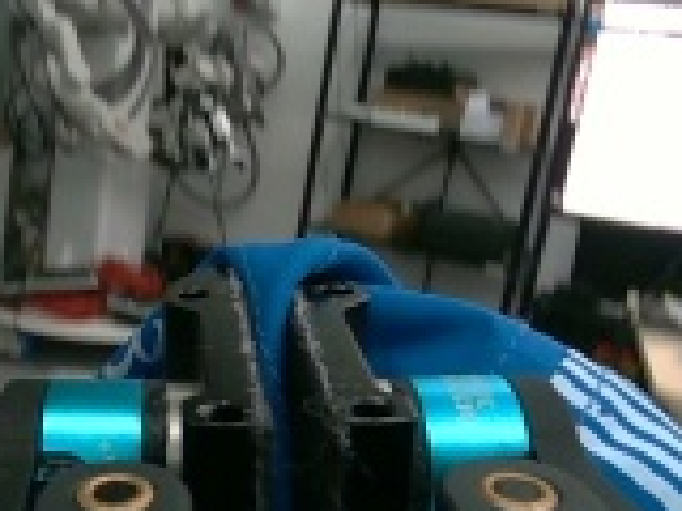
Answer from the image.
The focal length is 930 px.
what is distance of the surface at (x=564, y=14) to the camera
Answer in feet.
9.2 ft.
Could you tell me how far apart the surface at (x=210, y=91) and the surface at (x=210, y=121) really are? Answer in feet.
0.4 ft.
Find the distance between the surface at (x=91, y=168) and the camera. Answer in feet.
9.5 ft.
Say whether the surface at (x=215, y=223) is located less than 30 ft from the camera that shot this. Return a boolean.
True
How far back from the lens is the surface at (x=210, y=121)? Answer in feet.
9.7 ft.
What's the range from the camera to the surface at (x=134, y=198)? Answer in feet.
10.0 ft.
